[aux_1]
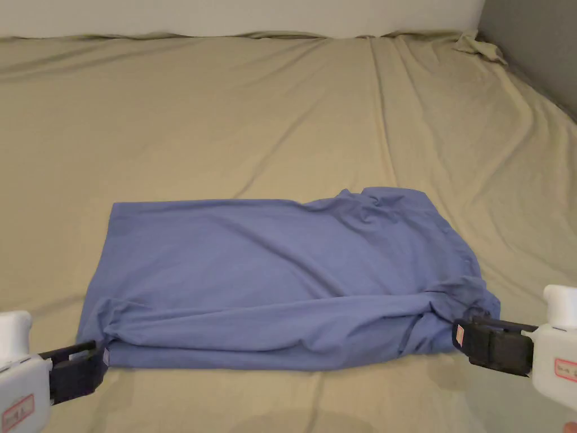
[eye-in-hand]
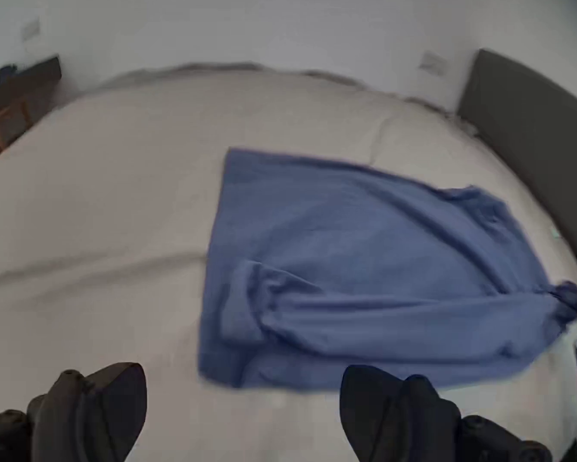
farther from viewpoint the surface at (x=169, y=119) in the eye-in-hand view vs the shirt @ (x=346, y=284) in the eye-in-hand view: The surface at (x=169, y=119) in the eye-in-hand view
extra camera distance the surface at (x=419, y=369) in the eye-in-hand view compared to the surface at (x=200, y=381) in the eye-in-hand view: 3 cm
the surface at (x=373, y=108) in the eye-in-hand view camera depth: 72 cm
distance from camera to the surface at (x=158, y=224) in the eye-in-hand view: 25 cm
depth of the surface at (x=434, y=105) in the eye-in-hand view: 116 cm
